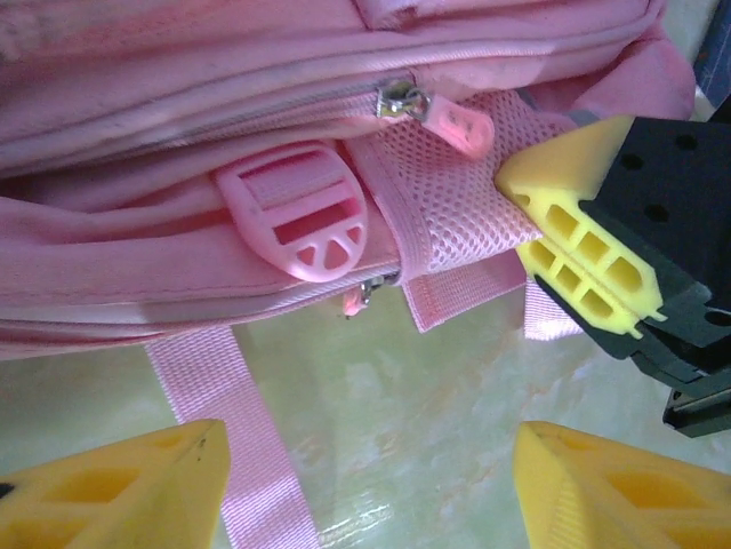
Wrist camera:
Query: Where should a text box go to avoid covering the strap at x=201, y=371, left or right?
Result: right
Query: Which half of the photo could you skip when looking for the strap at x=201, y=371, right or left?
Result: right
